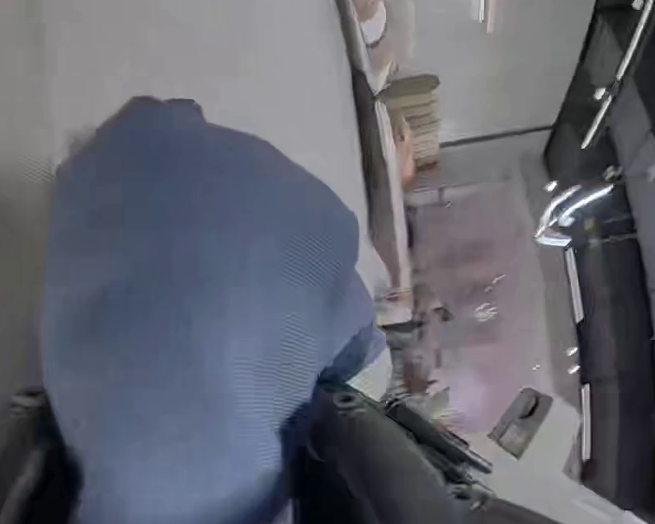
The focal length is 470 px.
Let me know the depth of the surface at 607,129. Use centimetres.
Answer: 454
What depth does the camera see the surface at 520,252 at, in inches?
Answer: 253
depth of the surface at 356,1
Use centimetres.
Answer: 275
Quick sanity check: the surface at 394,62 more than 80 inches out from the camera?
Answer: Yes
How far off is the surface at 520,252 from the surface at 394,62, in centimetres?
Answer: 359
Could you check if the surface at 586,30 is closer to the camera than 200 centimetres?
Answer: No
